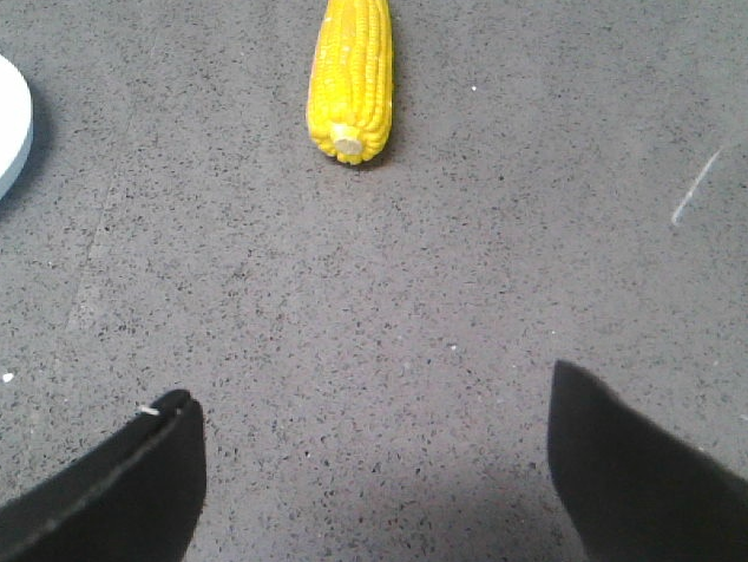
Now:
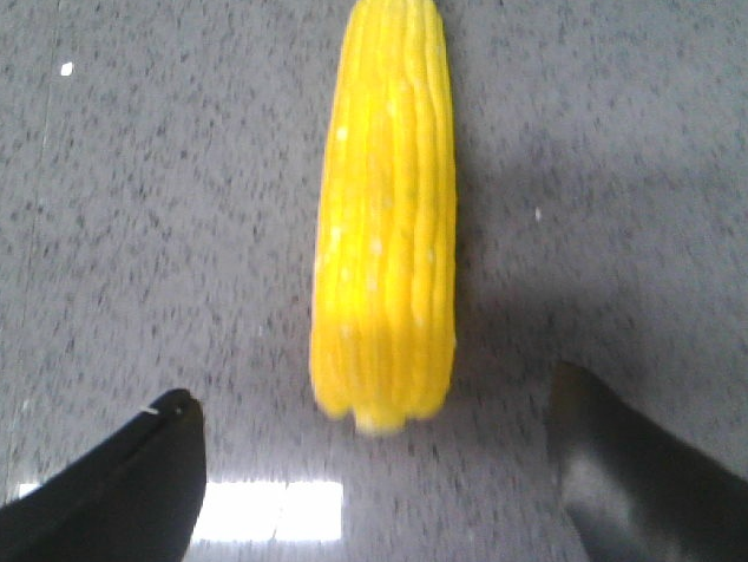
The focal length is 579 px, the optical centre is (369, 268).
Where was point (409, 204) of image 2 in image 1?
[364, 38]
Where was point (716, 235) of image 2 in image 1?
[551, 97]
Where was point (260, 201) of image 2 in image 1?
[278, 80]
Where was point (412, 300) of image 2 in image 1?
[365, 74]
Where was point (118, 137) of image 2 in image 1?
[197, 52]
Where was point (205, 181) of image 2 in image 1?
[246, 71]
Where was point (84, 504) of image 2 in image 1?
on the gripper
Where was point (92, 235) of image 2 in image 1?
[176, 93]
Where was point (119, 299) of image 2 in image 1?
[189, 121]
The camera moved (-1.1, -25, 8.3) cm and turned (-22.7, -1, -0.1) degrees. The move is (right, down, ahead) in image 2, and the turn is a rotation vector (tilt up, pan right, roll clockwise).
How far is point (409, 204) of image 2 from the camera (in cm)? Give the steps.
In image 1: (364, 38)
Lens distortion: small
Without the rotation = (364, 38) rotated by (22.7, 1, 0.1) degrees = (375, -298)
Parallax in y = -298 − 204 = -502 px
Pixels from centre = -298 − 268 = -566 px
Depth = (focal length × move down − pixels from centre × move ahead) ÷ parallax = (579 × (-25) − (-566) × 8.3) ÷ (-502) = (-14475 − (-4697.8)) ÷ (-502) = -9777.2 ÷ (-502) = 19.5 cm
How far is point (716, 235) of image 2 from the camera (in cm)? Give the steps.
In image 1: (551, 97)
Lens distortion: small
Without the rotation = (551, 97) rotated by (22.7, 1, 0.1) degrees = (608, -205)
Parallax in y = -205 − 235 = -440 px
Pixels from centre = -205 − 268 = -473 px
Depth = (focal length × move down − pixels from centre × move ahead) ÷ parallax = (579 × (-25) − (-473) × 8.3) ÷ (-440) = (-14475 − (-3925.9)) ÷ (-440) = -10549.1 ÷ (-440) = 24.0 cm
